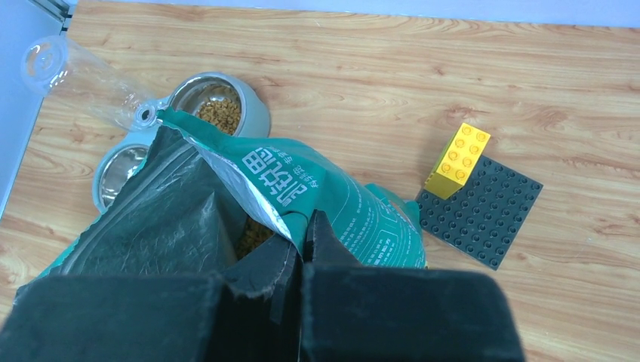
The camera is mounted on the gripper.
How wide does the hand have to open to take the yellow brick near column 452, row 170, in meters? Around 0.036 meters across.
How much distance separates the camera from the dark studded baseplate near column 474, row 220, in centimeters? I'd estimate 42.0 centimeters.
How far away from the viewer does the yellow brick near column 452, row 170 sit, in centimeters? It's 34.4 centimeters away.
